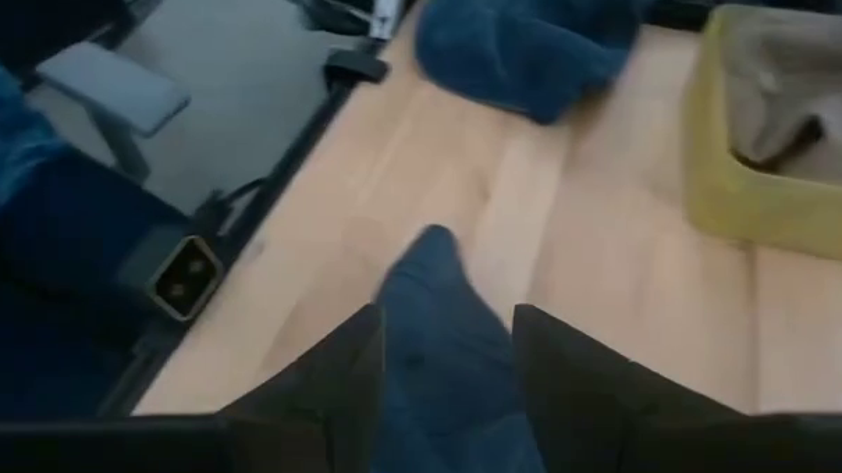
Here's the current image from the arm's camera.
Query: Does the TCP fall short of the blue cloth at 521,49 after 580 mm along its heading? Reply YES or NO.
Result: NO
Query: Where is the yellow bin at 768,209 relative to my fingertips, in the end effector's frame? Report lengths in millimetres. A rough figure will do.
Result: Right 208 mm, then down 21 mm, then forward 172 mm
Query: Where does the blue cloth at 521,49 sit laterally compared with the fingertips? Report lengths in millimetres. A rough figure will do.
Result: Right 77 mm
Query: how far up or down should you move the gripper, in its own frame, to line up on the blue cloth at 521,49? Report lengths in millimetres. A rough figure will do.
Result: Up 76 mm
